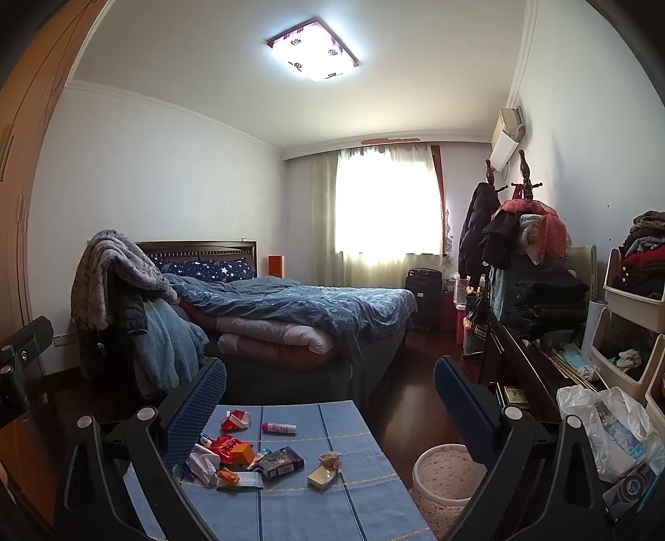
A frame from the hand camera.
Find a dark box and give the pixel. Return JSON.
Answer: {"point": [281, 462]}
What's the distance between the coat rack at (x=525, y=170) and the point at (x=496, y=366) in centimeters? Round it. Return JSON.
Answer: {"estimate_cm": 140}
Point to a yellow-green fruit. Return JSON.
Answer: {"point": null}
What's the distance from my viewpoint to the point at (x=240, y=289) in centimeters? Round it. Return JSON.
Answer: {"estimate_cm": 228}
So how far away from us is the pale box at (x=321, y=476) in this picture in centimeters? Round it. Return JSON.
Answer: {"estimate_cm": 39}
